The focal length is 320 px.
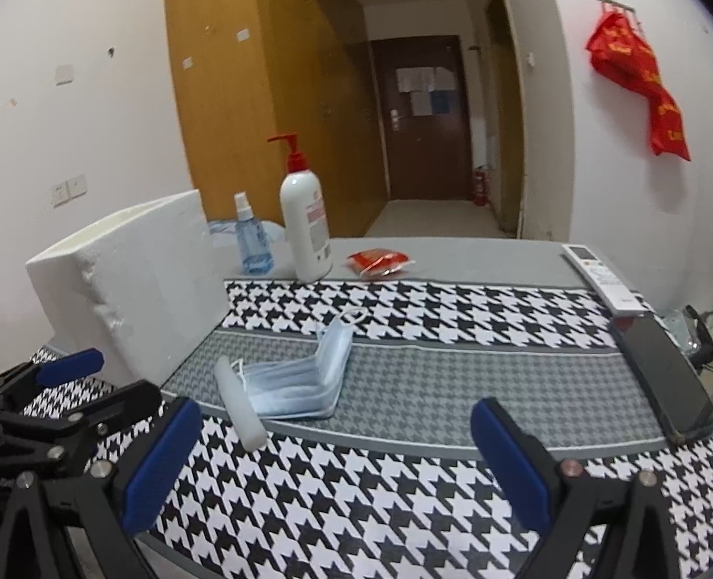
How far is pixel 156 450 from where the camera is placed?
2.71 inches

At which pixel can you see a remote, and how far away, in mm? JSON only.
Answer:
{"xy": [603, 278], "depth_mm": 324}

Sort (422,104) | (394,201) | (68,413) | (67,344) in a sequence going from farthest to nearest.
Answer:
1. (394,201)
2. (422,104)
3. (67,344)
4. (68,413)

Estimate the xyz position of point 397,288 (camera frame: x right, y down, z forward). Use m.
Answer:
(0.051, -0.001, 0.393)

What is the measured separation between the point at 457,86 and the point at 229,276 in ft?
12.081

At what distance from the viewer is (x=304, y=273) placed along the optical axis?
0.427 meters

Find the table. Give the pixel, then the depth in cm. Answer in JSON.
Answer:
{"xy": [467, 252], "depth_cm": 46.9}

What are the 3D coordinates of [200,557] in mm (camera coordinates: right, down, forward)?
(-92, 162, 126)

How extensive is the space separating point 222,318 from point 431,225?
276.1cm

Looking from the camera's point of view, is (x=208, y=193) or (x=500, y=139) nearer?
(x=208, y=193)

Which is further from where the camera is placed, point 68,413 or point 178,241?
point 178,241

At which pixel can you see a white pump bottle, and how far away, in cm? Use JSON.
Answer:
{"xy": [306, 223], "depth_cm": 39.8}

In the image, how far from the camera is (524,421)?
0.200m

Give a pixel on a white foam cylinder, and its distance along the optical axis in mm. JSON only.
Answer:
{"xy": [239, 404], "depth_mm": 227}

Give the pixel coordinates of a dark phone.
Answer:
(663, 375)

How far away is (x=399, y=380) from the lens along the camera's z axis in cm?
25.6

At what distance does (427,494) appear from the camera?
0.164 metres

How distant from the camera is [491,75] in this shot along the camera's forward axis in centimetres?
220.9

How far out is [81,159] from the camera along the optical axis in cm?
87.7

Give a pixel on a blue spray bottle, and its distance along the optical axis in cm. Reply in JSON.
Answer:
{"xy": [251, 236], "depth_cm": 46.3}

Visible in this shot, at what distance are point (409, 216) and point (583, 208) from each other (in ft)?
7.347

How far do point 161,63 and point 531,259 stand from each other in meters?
1.882

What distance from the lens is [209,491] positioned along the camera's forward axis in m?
0.172
